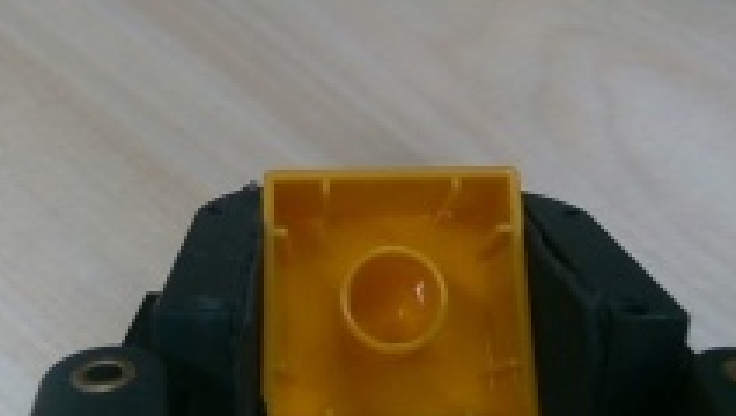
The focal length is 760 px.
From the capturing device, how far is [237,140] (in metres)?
0.145

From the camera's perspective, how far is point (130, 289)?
0.135 m

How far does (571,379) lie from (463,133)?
0.079 metres

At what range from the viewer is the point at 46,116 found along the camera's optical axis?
0.144 m

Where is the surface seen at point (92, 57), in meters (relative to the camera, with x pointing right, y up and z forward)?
(-0.056, 0.030, 0.149)

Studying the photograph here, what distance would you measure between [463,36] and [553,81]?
0.066 ft

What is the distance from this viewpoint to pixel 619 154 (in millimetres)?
149

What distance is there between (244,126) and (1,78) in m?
0.050

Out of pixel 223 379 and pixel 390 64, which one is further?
pixel 390 64

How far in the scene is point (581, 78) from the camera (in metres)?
0.154

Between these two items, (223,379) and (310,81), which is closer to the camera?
(223,379)

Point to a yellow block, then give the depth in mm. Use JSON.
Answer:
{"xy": [397, 303], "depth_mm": 87}

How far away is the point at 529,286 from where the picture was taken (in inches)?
3.41

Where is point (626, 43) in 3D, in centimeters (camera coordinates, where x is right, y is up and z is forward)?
(5.3, 3.4, 15.7)

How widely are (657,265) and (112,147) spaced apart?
105 millimetres

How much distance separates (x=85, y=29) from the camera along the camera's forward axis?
0.150 meters

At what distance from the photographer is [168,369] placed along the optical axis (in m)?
0.070
